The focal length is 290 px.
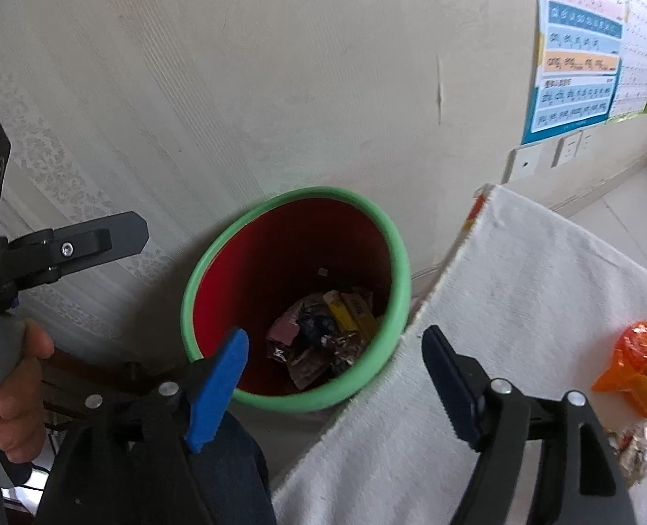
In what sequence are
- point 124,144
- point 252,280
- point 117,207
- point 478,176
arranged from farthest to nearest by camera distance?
point 478,176 > point 252,280 > point 117,207 > point 124,144

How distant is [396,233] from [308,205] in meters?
0.124

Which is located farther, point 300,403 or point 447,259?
point 447,259

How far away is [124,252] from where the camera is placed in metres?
0.100

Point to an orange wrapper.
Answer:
(639, 364)

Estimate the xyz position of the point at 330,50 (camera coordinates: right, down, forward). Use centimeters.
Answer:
(0.5, -21.4, 23.1)

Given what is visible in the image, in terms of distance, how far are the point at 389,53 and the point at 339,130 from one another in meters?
0.113

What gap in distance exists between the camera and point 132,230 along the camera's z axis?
0.335ft

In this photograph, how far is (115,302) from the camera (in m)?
0.429

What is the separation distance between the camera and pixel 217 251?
1.118 ft

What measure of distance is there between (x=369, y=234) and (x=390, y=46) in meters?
0.214

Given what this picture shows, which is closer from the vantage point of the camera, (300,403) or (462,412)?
(462,412)

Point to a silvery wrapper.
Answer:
[634, 457]

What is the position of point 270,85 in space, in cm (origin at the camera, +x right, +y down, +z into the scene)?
(-5.6, -18.0, 24.7)

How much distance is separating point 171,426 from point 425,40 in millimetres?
374

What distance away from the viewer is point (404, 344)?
0.238 m

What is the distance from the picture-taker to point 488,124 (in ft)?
1.157

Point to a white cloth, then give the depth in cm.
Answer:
(523,290), 23.2 cm

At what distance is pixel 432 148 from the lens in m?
0.369

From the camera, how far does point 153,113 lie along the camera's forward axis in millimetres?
227

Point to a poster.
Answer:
(579,48)
